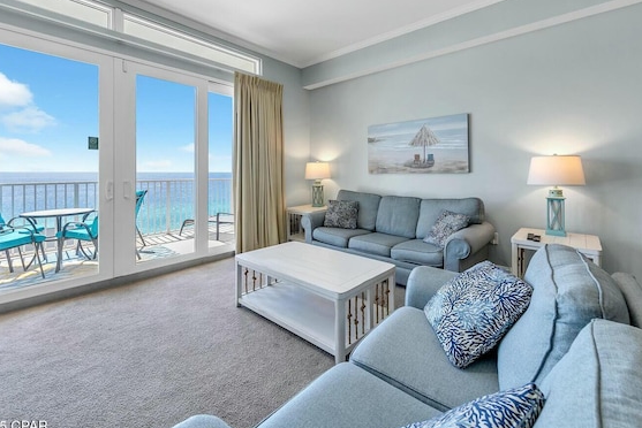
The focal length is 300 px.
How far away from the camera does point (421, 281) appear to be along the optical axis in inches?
66.3

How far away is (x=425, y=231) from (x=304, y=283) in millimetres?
1822

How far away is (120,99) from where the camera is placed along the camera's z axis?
3067mm

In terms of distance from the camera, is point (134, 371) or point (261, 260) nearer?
point (134, 371)

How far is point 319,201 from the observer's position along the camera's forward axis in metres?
4.66

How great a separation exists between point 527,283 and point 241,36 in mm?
4066

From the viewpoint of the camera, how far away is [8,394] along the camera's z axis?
1.69m

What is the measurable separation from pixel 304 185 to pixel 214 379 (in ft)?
11.4

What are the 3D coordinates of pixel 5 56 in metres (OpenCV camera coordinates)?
(-2.56, -1.28, 2.52)

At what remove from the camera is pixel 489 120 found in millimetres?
3123

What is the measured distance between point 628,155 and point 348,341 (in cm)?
275

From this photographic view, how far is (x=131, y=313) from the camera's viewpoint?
2575mm

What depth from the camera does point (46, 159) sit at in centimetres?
282

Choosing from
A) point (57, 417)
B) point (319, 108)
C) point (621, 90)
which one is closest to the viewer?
point (57, 417)

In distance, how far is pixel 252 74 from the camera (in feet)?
13.2

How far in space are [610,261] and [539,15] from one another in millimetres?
2245

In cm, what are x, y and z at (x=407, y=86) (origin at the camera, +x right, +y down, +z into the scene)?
(109, -159, 369)

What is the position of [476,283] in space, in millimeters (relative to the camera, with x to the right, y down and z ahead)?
(676, 300, 1302)

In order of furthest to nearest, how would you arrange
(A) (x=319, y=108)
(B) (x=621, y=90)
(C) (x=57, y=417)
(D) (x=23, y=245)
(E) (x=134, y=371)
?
1. (A) (x=319, y=108)
2. (D) (x=23, y=245)
3. (B) (x=621, y=90)
4. (E) (x=134, y=371)
5. (C) (x=57, y=417)

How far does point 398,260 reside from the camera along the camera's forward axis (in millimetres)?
2978

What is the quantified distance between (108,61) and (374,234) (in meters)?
3.24

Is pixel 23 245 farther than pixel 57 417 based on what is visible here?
Yes
